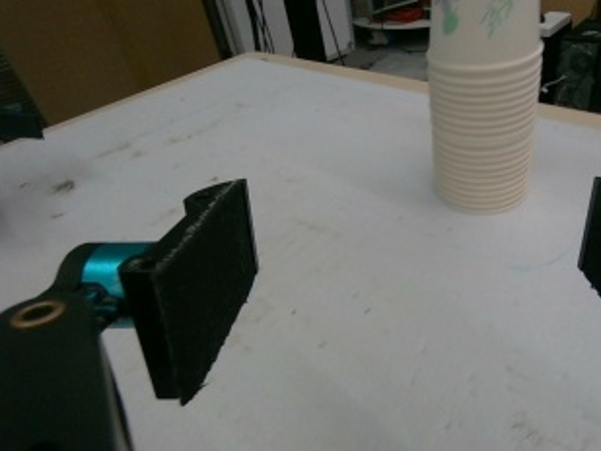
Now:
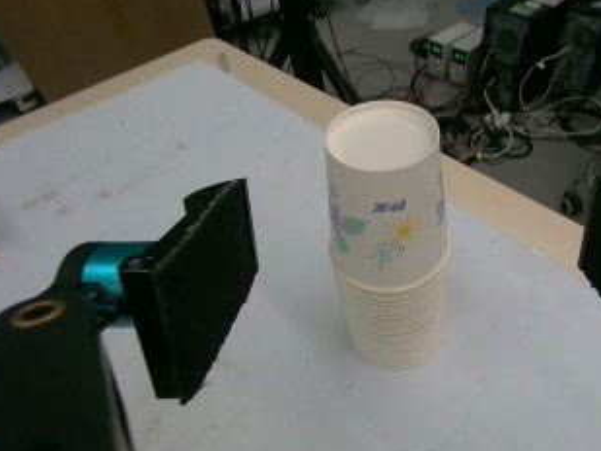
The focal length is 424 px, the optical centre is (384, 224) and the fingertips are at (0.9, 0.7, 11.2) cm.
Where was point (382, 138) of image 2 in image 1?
out of view
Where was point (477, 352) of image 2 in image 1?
[570, 195]
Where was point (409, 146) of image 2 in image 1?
out of view
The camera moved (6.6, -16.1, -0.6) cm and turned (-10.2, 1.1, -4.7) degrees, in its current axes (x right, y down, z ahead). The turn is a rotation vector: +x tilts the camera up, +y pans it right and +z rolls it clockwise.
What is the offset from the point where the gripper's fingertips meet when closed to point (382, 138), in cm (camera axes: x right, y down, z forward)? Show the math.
Same point in image 1: out of view, so can't triangulate
Estimated depth: about 20.0 cm
Right of the camera = (x - centre x) * depth / focal length = (382 - 384) * 20.0 / 424 = -0.1 cm
Down from the camera = (y - centre y) * depth / focal length = (138 - 224) * 20.0 / 424 = -4.1 cm
From the fingertips = (right, down, depth) - fingertips = (-0.1, -4.1, 20.0) - (0.9, 0.7, 11.2) = (-1.0, -4.8, 8.8) cm
Between the fingers? no
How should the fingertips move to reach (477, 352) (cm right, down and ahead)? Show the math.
Same point in image 1: (570, 195)
Lens distortion: small
Corrected for the turn = (570, 195) rotated by (10.2, -1.1, 4.7) degrees = (570, 134)
Shift in y = 134 - 352 = -218 px
Pixels from centre = 134 - 224 = -90 px
Depth = (focal length * move down - pixels from centre * move ahead) / shift = (424 * (-16.1) - (-90) * (-0.6)) / (-218) = (-6826.4 - 54) / (-218) = -6880.4 / (-218) = 31.6 cm
Right of the camera = (x - centre x) * depth / focal length = (477 - 384) * 31.6 / 424 = 6.9 cm
Down from the camera = (y - centre y) * depth / focal length = (352 - 224) * 31.6 / 424 = 9.5 cm
From the fingertips = (right, down, depth) - fingertips = (6.9, 9.5, 31.6) - (0.9, 0.7, 11.2) = (6.0, 8.8, 20.4) cm
Between the fingers? no
